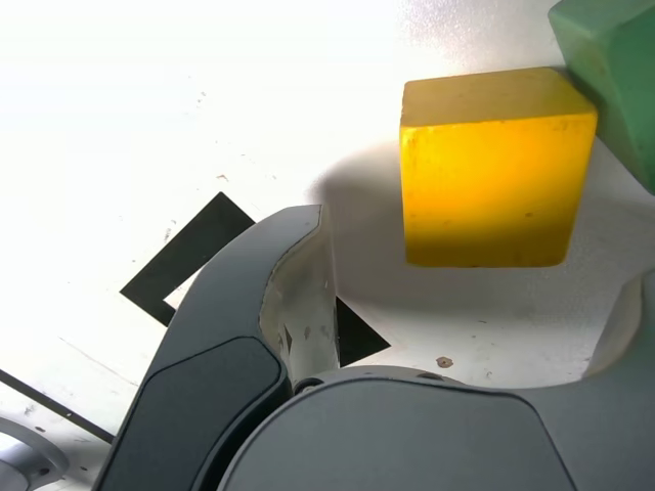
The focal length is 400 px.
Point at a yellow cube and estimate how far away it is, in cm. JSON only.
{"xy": [491, 169], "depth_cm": 9.1}
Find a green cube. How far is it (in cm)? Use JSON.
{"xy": [614, 72], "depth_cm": 7.5}
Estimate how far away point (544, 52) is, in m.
0.11
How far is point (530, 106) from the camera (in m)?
0.09
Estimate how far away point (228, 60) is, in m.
0.13
